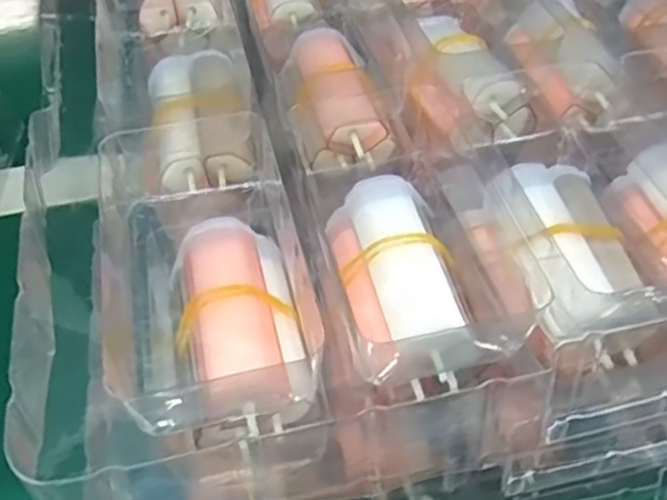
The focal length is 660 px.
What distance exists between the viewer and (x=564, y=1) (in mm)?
291

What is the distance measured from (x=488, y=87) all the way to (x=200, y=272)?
0.128 meters

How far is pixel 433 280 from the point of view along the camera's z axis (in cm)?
19.3

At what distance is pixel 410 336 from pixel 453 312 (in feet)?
0.047

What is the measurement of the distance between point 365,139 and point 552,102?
0.253 feet

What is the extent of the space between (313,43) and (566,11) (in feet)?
0.373

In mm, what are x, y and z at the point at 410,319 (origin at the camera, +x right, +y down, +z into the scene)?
(22, 20, 191)

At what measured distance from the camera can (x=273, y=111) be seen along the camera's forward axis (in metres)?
0.278

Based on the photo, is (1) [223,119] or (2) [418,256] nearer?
(2) [418,256]

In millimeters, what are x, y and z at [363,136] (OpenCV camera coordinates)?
(12, -43, 250)

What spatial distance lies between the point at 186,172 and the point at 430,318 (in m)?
0.108

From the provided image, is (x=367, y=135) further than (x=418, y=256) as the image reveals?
Yes

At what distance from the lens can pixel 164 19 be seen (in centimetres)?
29.2

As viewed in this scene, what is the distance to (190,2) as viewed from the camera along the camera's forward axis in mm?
290

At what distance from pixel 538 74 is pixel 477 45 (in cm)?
3.0

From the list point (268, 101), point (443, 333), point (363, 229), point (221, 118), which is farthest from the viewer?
point (268, 101)

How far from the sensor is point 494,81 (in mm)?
246

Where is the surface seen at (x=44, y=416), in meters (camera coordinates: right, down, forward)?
(-0.067, 0.039, 0.154)

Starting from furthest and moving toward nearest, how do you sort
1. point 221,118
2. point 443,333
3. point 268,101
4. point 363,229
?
point 268,101, point 221,118, point 363,229, point 443,333

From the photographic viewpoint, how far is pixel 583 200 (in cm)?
21.1

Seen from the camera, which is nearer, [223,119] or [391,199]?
[391,199]

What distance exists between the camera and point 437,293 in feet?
0.631

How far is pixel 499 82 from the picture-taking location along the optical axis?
24.4 cm
